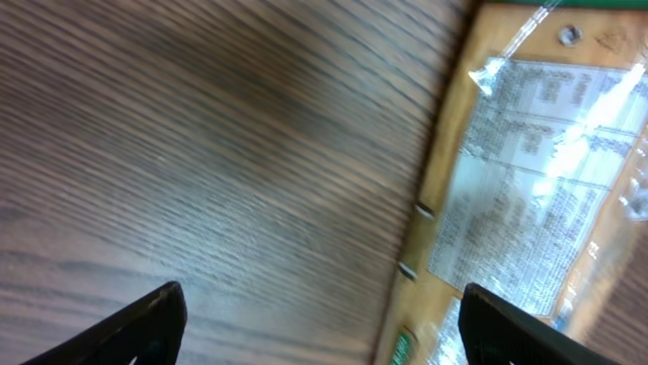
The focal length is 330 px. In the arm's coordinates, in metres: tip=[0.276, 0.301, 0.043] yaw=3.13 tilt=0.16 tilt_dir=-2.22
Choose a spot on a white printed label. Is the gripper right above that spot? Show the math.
White printed label: pixel (552, 133)
Where the gripper would land: (310, 227)
Error right in the picture: about 0.070 m
Error up in the picture: about 0.047 m
Picture right, in the arm's axes = (cos(yaw), sin(yaw)) = (cos(3.13), sin(3.13)) = (-1.000, 0.012)
Picture up, in the arm's axes = (-sin(yaw), cos(yaw)) = (-0.012, -1.000)
Move = error right * picture right + error up * picture up = 0.070 * (-1.000, 0.012) + 0.047 * (-0.012, -1.000) = (-0.071, -0.046) m
New position = tip + move = (0.276, 0.301) + (-0.071, -0.046) = (0.205, 0.255) m
Distance to move = sqrt((-0.071)^2 + (-0.046)^2) = 0.085 m
Lined up (within 0.02 m)? 0.085 >= 0.02, so no
